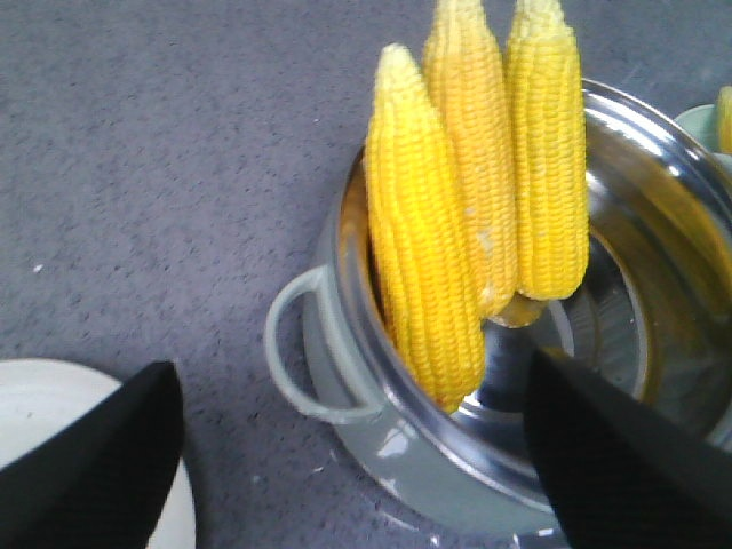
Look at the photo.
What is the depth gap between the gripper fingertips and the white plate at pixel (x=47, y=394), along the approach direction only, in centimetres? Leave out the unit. 17.5
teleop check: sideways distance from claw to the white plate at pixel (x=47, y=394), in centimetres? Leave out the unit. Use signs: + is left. +17.1
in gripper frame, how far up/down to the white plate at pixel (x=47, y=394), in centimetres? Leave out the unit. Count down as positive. +12.4
